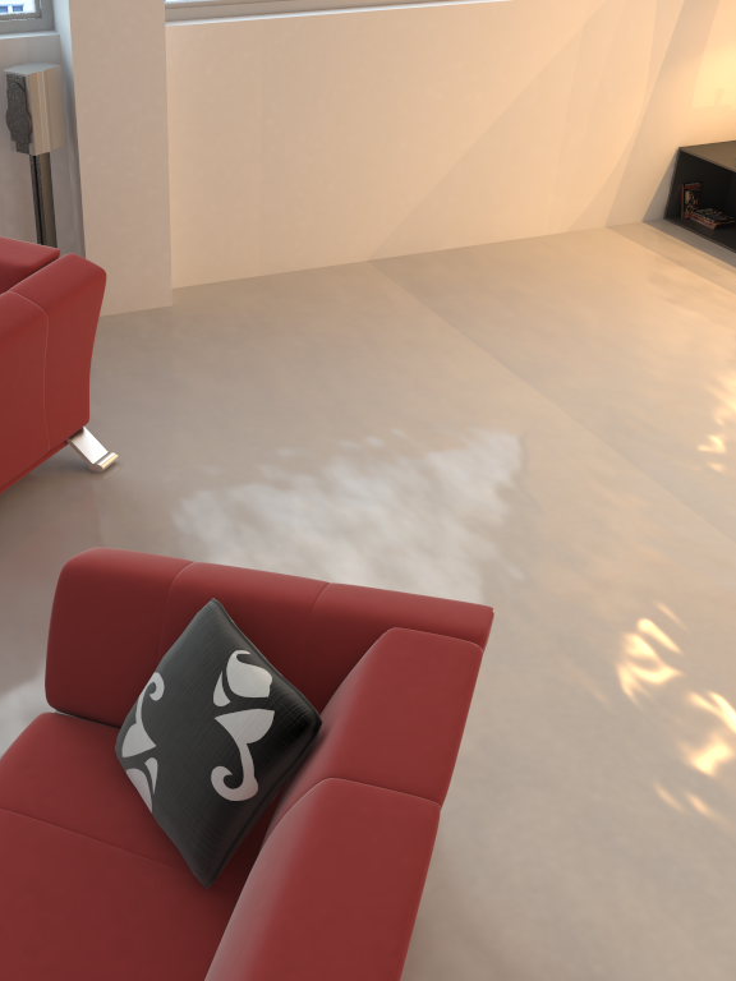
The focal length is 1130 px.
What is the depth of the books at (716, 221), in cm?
620.0
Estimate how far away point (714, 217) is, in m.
6.185
